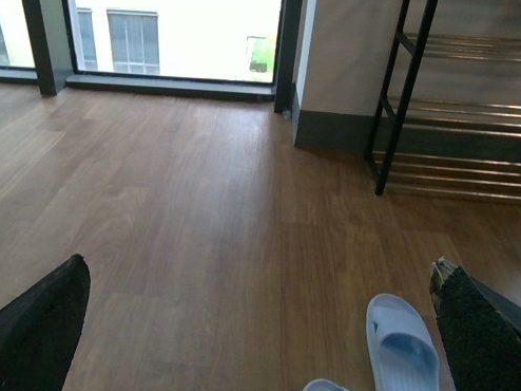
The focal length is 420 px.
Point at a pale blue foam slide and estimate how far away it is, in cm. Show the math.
Pixel: (404, 359)
Edges: (371, 366), (437, 357)
Size in pixels = √((437 − 371)² + (366 − 357)²) = 67 px
Actual size ≈ 10.0 cm
Distance from the camera = focal length × actual size ÷ size in pixels = 420 × 10.0 ÷ 67 = 62.7 cm
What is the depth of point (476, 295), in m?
0.083
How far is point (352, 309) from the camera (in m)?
0.740
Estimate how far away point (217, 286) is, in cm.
78.0
